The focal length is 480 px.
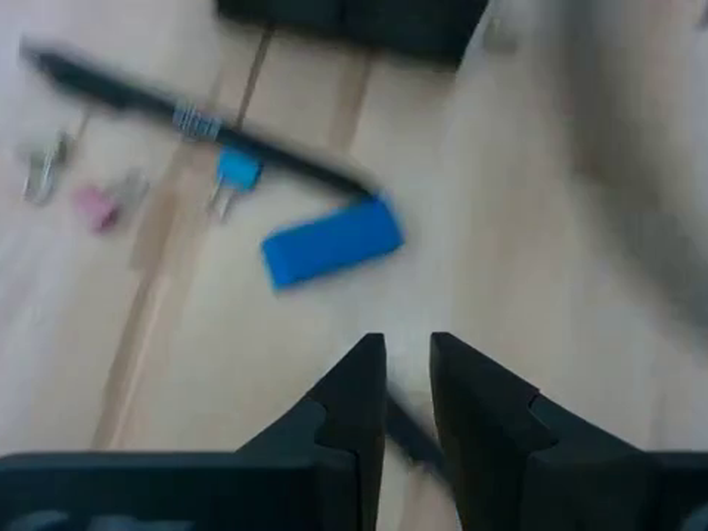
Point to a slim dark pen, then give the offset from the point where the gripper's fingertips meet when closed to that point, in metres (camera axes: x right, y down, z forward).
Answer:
(192, 120), offset (-0.073, -0.074, 0.069)

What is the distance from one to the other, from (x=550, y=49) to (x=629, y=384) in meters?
0.15

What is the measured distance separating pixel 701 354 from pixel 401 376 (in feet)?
0.40

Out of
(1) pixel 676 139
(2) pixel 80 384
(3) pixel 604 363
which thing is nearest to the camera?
(2) pixel 80 384

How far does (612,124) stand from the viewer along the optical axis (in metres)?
0.21

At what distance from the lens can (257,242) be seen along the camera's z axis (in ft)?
0.58

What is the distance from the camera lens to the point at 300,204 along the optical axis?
0.18 m

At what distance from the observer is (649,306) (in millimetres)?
186

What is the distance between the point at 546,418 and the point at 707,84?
0.23m

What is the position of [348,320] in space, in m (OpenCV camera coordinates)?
(-0.002, 0.020, 0.173)

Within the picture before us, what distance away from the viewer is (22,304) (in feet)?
0.54

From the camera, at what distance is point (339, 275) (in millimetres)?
177

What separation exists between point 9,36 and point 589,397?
26.3 centimetres

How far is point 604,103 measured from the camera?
0.21 m

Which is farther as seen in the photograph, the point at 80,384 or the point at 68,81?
the point at 68,81

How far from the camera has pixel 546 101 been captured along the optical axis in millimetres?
206

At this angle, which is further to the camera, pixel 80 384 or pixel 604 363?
pixel 604 363

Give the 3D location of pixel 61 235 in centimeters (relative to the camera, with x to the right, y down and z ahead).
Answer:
(-10.4, -1.1, 17.0)
